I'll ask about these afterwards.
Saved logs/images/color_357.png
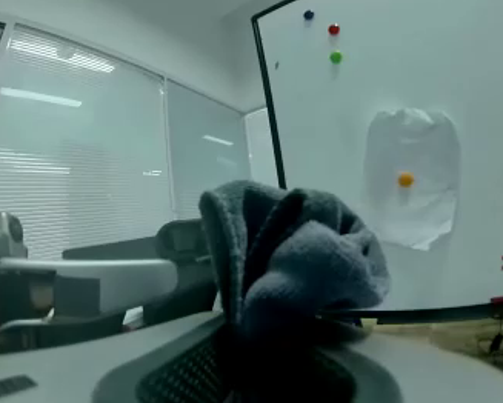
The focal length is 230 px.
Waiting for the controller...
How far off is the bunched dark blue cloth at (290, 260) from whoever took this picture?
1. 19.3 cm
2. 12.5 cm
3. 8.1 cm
3. 8.1 cm
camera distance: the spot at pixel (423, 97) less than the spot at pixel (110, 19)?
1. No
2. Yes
2. Yes
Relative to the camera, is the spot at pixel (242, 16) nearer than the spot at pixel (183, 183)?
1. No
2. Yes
1. No
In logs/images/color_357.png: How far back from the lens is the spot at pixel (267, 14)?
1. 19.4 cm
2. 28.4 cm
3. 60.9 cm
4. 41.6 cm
3. 60.9 cm
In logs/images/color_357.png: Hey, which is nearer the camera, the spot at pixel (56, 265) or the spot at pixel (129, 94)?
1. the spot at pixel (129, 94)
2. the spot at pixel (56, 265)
2. the spot at pixel (56, 265)
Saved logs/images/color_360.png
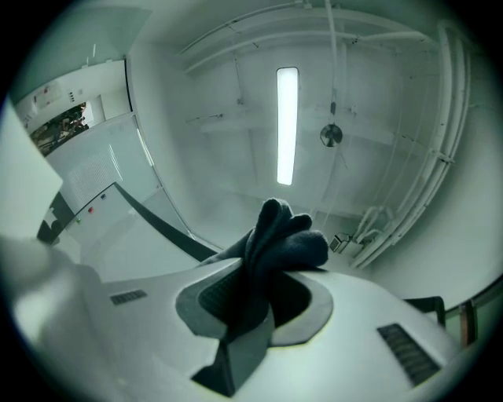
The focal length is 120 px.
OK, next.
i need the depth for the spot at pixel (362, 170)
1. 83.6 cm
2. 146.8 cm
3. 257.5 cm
2. 146.8 cm
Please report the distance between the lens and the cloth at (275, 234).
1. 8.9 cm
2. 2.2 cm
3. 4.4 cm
1. 8.9 cm
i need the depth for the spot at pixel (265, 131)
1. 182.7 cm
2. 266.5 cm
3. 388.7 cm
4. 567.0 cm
1. 182.7 cm
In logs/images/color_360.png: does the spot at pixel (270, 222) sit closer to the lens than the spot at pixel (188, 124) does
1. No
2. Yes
2. Yes
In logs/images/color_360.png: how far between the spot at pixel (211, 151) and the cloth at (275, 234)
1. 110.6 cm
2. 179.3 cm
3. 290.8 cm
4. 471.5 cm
3. 290.8 cm
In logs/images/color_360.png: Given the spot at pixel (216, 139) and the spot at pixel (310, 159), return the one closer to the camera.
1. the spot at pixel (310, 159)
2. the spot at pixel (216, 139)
1. the spot at pixel (310, 159)
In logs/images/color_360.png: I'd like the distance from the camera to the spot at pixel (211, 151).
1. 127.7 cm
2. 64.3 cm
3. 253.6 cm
3. 253.6 cm
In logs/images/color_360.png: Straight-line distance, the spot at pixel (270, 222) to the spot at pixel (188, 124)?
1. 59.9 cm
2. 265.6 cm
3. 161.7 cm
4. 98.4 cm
2. 265.6 cm
